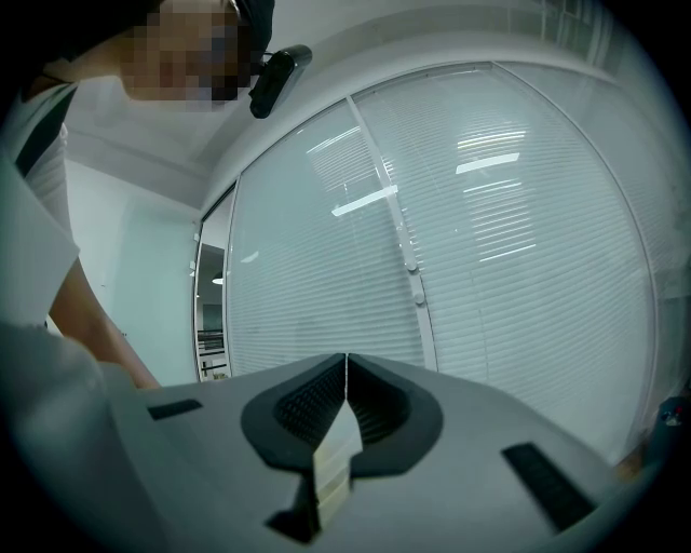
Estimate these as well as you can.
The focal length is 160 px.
The spot at (x=215, y=310) has a depth from the camera of 2919 millimetres.
Seen from the camera, the spot at (x=268, y=134) lies further off than the spot at (x=284, y=311) by about 326 millimetres.
Measured from the camera, the farther of the spot at (x=275, y=315) and the spot at (x=397, y=318) is the spot at (x=275, y=315).
The spot at (x=425, y=261) appears at a camera distance of 462 millimetres.
The spot at (x=305, y=205) appears at a camera distance of 694 millimetres.
The distance separating the spot at (x=275, y=315) and the spot at (x=268, y=134) is roughly 1355 millimetres.
